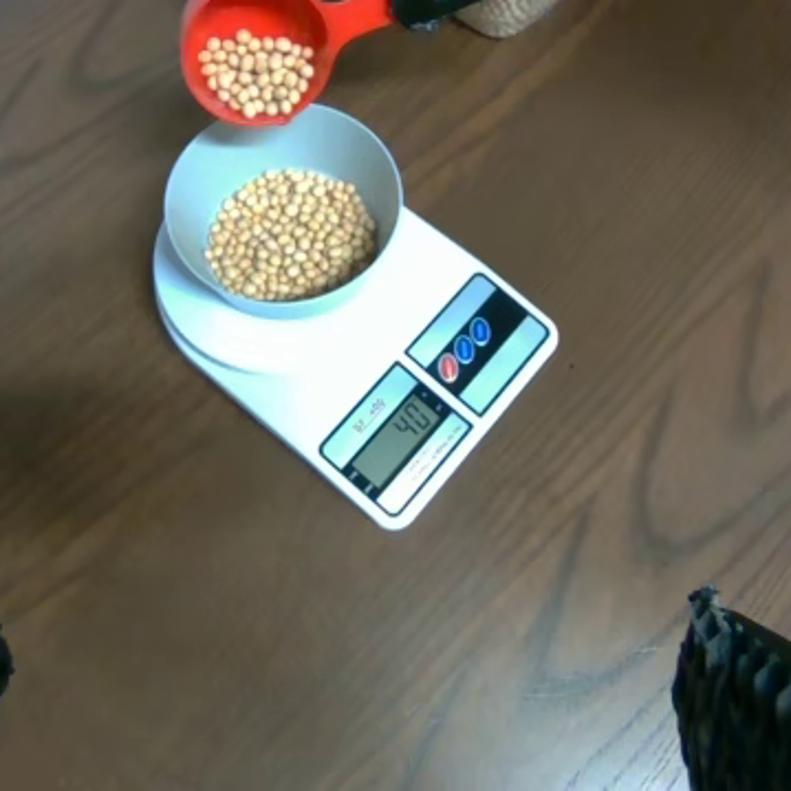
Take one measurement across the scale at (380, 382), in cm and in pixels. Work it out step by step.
Real size ≈ 15.5 cm
Edge pixels: (252, 415), (421, 218)
Apparent size = √((421 - 252)² + (415 - 218)²) = 260 px
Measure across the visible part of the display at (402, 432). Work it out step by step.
Real size ≈ 5.1 cm
Edge pixels: (366, 475), (427, 405)
Apparent size = √((427 - 366)² + (475 - 405)²) = 93 px
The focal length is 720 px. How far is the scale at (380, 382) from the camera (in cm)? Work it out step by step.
Depth = focal length × real size / apparent size = 720 × 15.5 / 260 = 42.9 cm
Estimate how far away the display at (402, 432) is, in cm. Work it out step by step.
Depth = focal length × real size / apparent size = 720 × 5.1 / 93 = 39.5 cm
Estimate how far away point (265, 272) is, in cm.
39.0
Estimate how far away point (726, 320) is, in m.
0.429
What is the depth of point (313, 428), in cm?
38.8
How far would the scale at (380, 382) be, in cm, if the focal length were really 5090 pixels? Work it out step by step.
Depth = focal length × real size / apparent size = 5090 × 15.5 / 260 = 303.4 cm
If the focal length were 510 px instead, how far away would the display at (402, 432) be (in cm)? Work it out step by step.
Depth = focal length × real size / apparent size = 510 × 5.1 / 93 = 28.0 cm
